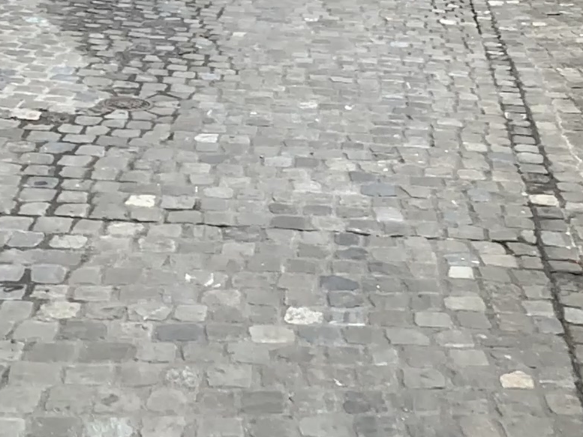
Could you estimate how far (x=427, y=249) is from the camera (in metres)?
3.28

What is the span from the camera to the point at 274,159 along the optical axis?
3893 mm

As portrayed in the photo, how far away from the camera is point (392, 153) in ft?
13.2

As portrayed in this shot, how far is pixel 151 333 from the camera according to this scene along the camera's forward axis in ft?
9.05

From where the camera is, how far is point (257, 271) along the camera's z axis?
3093mm

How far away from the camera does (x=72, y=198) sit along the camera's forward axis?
137 inches

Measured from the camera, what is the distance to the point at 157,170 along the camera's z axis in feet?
12.3

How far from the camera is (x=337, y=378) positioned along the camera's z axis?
8.56 ft

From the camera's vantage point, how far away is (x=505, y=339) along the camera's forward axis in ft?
9.21
